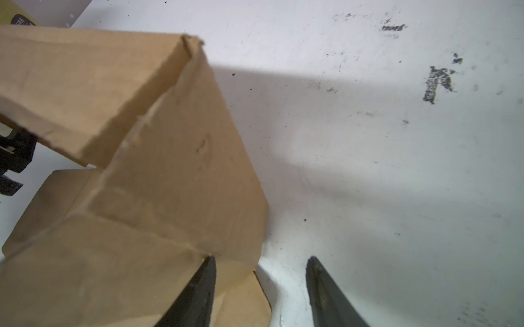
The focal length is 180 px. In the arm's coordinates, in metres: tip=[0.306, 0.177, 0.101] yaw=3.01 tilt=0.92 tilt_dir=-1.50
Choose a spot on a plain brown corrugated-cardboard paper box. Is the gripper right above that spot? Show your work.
Plain brown corrugated-cardboard paper box: at (117, 97)
Spot straight below the gripper: (282, 258)
Error right in the picture ≈ -0.024 m
Error up in the picture ≈ 0.044 m
Picture right, in the arm's axes = (cos(yaw), sin(yaw)) = (cos(3.01), sin(3.01)) = (-0.991, 0.131)
Picture up, in the arm's axes = (-sin(yaw), cos(yaw)) = (-0.131, -0.991)
Move = error right · picture right + error up · picture up = -0.024 · (-0.991, 0.131) + 0.044 · (-0.131, -0.991) = (0.018, -0.047) m
Target = tip + move = (0.306, 0.177) + (0.018, -0.047) = (0.324, 0.130) m
Distance to move = √(0.018² + (-0.047)²) = 0.050 m
Lined up (within 0.02 m)? 0.050 ≥ 0.02, so no
